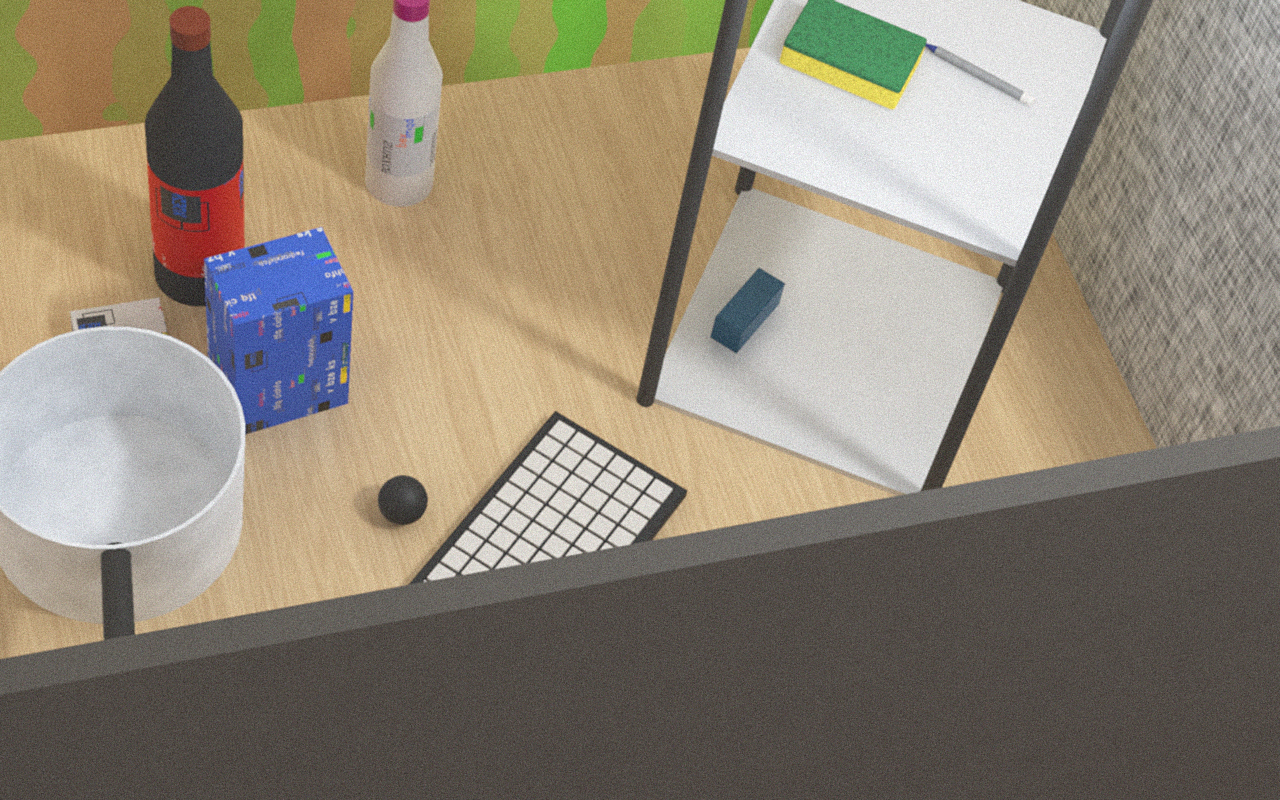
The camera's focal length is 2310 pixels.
(1) Camera-to-block at x=747, y=310 range, in cm?
Solution: 197 centimeters.
(2) What depth does the camera see point x=189, y=516 at, in cm?
Solution: About 182 centimeters from the camera.
(3) What distance separates the pen at x=981, y=74 from the camera, in cm?
Solution: 175 centimeters from the camera.
(4) How far does the camera sit from the ball at x=402, y=500, in cm?
Solution: Roughly 181 centimeters from the viewpoint.
(5) What's the distance from my viewpoint to point x=242, y=96, in cm?
Solution: Roughly 237 centimeters from the viewpoint.
(6) please estimate depth for the pot at x=118, y=475
Answer in cm.
Solution: About 183 centimeters from the camera.
(7) From the camera, how far is point x=798, y=260, in cm?
Solution: Maybe 205 centimeters.
(8) Please tell me the depth of point x=346, y=201 as seen from the camera. Answer in cm.
Solution: 203 centimeters from the camera.
